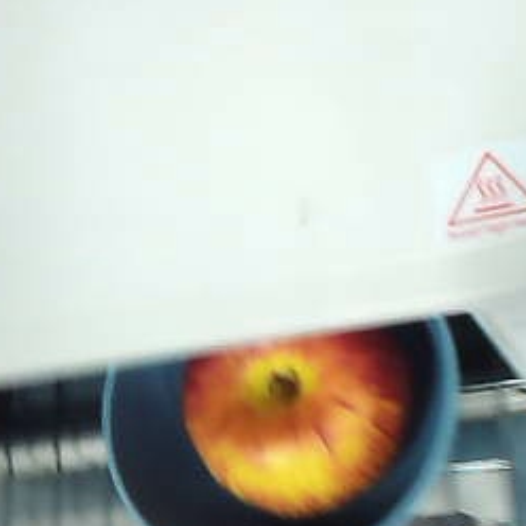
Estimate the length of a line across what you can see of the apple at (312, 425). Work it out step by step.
Physical span ≈ 6.6 cm
Endpoints: (194, 444), (408, 410)
Span in pixels = sqrt((408 - 194)^2 + (444 - 410)^2) = 217 px
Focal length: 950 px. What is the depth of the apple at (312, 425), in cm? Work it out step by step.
Depth = focal length * physical span / span in pixels = 950 * 6.6 / 217 = 28.9 cm
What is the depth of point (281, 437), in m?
0.281
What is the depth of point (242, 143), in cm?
24.2
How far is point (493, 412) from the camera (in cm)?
37.3
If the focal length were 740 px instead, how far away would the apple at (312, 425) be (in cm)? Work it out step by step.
Depth = focal length * physical span / span in pixels = 740 * 6.6 / 217 = 22.5 cm
